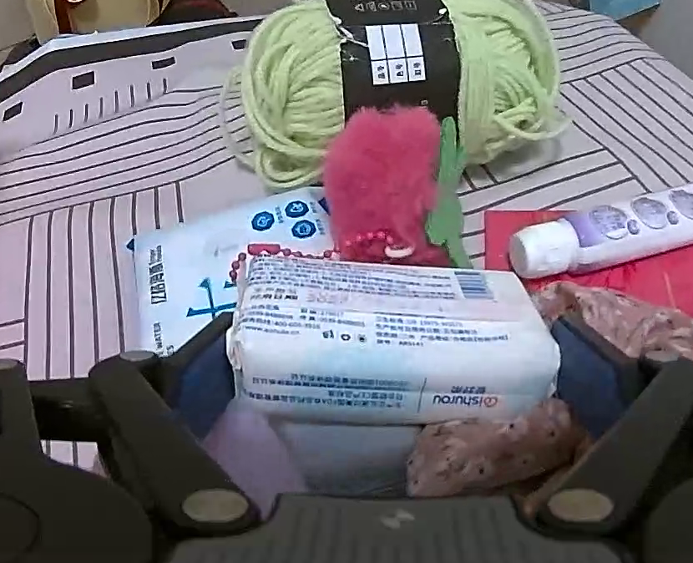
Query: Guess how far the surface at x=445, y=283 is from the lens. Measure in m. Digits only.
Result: 0.153
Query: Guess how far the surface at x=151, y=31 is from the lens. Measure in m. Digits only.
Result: 0.420
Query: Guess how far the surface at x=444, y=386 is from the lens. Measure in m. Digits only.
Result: 0.131
